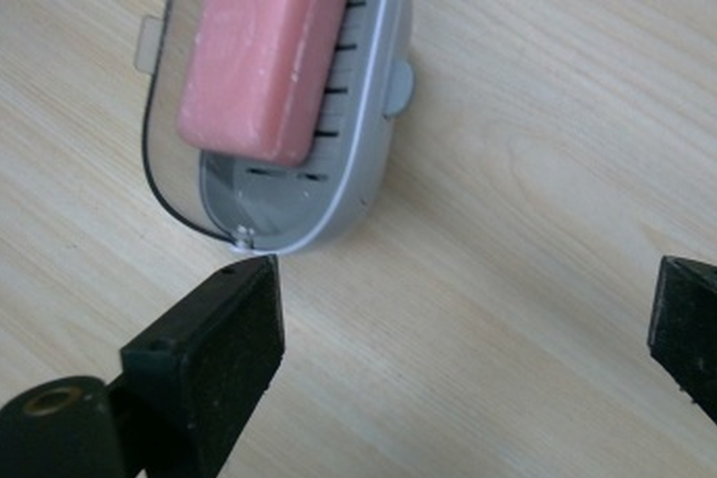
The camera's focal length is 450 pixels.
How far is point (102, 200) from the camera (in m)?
0.225
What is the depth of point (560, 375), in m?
0.201
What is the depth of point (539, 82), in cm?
20.3
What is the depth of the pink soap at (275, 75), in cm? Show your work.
Actual span ≈ 4.8 cm
Opposite edges: (191, 55), (322, 87)
Apparent span = √((322 - 191)² + (87 - 55)²) = 135 px
Depth = focal length · actual span / apparent span = 450 · 4.8 / 135 = 16.0 cm
